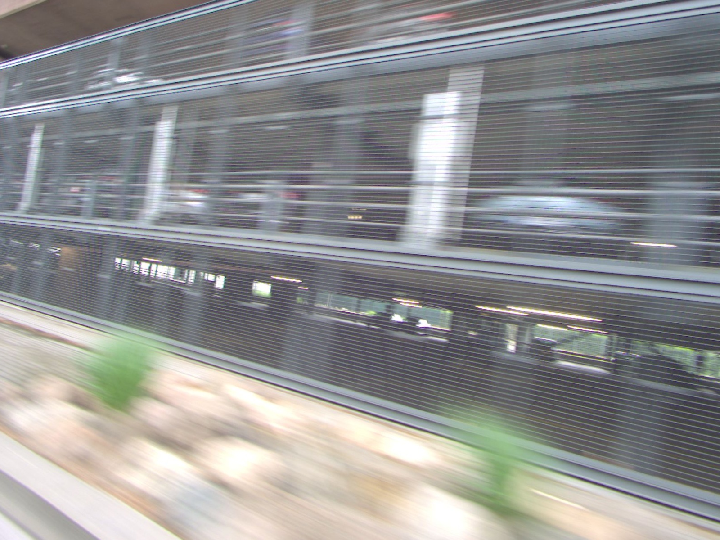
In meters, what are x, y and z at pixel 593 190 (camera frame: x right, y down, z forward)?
(2.46, -0.81, 4.81)

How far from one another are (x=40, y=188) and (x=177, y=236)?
4.96 meters

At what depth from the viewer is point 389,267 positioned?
5.58m

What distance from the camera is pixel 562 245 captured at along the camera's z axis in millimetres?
5538

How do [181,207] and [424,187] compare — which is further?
[181,207]

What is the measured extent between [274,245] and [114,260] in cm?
401

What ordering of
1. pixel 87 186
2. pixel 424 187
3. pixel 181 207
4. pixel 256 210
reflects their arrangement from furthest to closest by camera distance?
pixel 87 186 → pixel 181 207 → pixel 256 210 → pixel 424 187

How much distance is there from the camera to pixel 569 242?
15.6ft

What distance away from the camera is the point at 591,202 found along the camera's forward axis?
5299mm

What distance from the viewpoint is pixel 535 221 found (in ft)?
15.8

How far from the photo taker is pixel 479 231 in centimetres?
534

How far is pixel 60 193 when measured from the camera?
9.64 m

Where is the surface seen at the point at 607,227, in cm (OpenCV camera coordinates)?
(297, -49, 549)

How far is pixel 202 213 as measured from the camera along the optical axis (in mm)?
7585

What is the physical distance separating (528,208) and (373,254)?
2041 mm

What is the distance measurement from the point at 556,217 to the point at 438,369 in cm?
1014

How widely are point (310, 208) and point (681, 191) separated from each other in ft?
13.7

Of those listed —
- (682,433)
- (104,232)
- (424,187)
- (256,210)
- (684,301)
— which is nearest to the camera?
(684,301)

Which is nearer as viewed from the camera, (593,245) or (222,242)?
(593,245)

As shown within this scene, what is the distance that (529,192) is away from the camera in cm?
500

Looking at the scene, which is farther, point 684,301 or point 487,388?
point 487,388

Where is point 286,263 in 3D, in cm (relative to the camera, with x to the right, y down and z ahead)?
(-115, -10, 694)

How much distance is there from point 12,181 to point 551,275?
12313 mm
